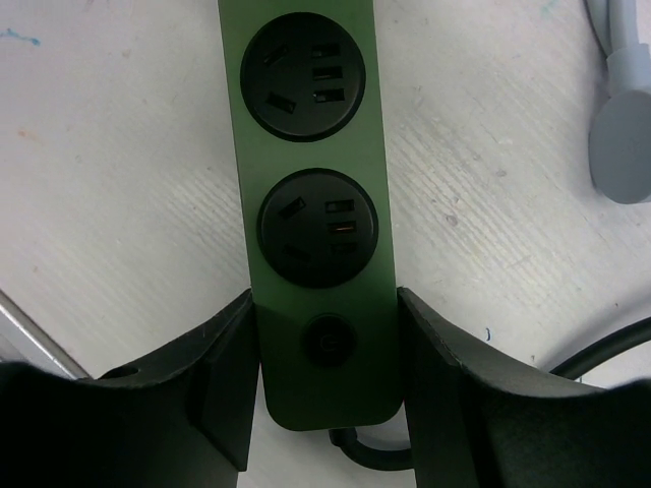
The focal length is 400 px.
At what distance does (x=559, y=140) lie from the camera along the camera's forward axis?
5.75 inches

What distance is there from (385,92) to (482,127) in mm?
38

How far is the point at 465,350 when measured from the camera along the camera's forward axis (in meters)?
0.088

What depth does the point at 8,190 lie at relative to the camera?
158 millimetres

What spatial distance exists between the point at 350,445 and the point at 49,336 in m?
0.130

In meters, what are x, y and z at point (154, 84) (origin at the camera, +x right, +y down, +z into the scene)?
(-0.069, -0.063, 0.152)

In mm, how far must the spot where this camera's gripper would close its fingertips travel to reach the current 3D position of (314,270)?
32

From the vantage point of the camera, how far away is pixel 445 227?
15.1cm

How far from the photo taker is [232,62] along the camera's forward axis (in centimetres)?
11.7

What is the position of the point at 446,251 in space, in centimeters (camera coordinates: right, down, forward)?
(4.3, 0.0, 15.2)

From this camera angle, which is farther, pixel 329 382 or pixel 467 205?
pixel 467 205

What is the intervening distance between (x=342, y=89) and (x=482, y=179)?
67 mm

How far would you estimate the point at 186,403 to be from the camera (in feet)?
0.231

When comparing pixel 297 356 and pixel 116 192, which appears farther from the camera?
pixel 116 192

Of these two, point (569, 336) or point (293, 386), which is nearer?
point (293, 386)

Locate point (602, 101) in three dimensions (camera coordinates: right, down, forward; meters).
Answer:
(0.098, -0.054, 0.144)

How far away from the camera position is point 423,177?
0.492 feet

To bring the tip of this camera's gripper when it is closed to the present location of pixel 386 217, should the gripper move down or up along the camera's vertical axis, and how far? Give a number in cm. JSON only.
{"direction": "up", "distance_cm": 2.8}

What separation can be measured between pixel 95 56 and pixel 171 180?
0.183 feet

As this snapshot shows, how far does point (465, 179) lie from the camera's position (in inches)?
5.87

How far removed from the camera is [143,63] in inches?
5.96

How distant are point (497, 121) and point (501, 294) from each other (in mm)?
65

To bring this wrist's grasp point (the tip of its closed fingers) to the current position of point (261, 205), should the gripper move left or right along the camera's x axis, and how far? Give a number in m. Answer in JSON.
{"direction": "left", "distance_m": 0.020}

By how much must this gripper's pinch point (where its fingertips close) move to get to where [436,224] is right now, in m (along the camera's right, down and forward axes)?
(0.040, -0.028, 0.002)

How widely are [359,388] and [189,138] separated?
111 millimetres
